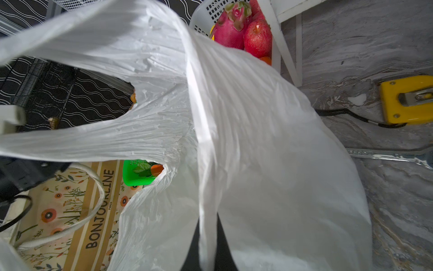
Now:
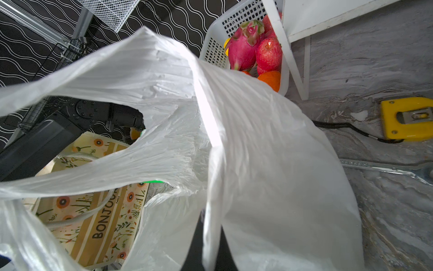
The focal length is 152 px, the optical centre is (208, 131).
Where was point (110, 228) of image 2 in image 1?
[105, 235]
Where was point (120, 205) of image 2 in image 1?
[113, 211]
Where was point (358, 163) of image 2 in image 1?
[358, 152]
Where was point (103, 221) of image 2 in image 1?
[96, 229]
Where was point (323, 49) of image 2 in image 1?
[315, 29]
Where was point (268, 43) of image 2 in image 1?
[257, 26]
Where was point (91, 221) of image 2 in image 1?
[82, 231]
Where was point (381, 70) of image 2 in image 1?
[379, 48]
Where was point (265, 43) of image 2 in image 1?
[252, 27]
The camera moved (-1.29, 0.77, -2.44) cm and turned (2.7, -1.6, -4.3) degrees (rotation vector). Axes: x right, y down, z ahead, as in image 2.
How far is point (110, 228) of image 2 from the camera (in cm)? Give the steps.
Match in image 1: (105, 235)
Lens distortion: small, but non-square pixels can throw off triangulation
Depth by eye ~ 47.9 cm
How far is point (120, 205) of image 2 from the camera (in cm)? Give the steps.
Match in image 1: (113, 211)
Lens distortion: small, but non-square pixels can throw off triangulation
Depth by eye ~ 51.0 cm
